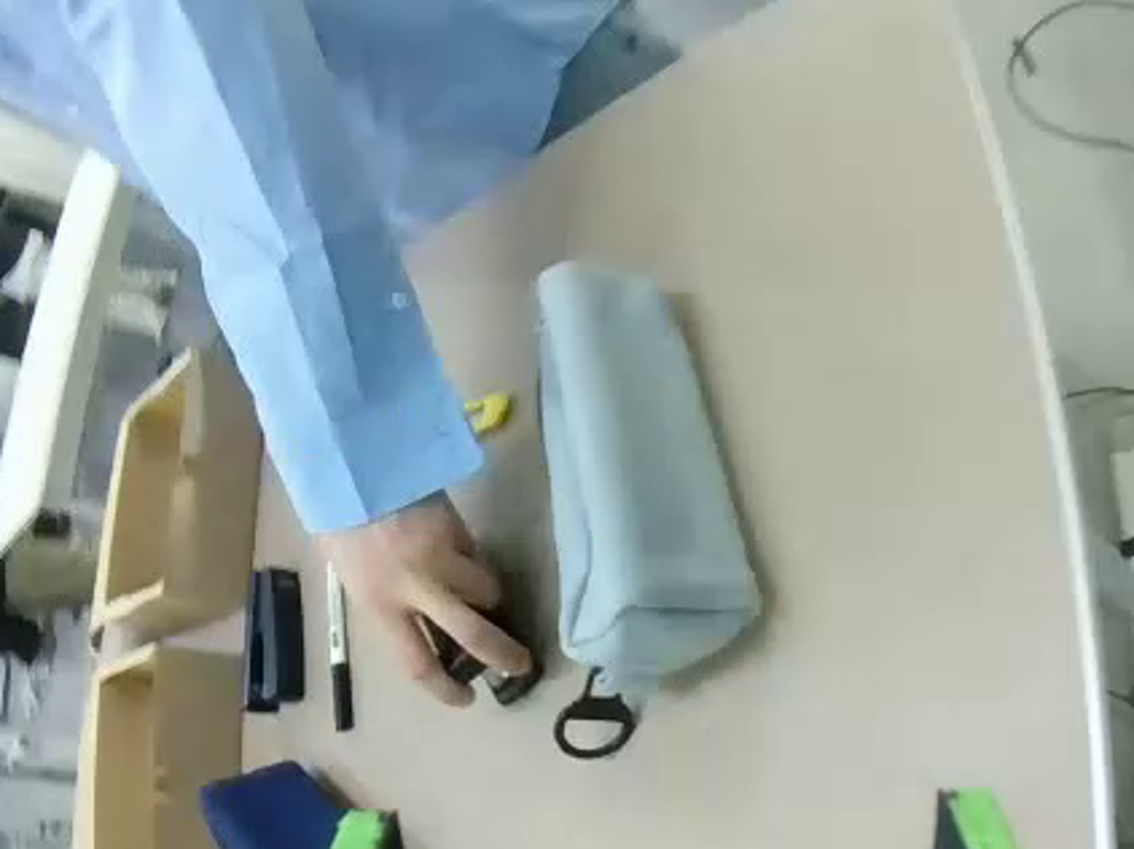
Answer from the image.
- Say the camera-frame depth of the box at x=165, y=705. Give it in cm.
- That's 75.8 cm.
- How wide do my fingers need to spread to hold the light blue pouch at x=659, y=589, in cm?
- The light blue pouch at x=659, y=589: about 8.3 cm.
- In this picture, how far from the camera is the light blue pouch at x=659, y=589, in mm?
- 401 mm.
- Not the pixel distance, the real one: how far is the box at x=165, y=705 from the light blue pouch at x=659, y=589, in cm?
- 54.9 cm or so.
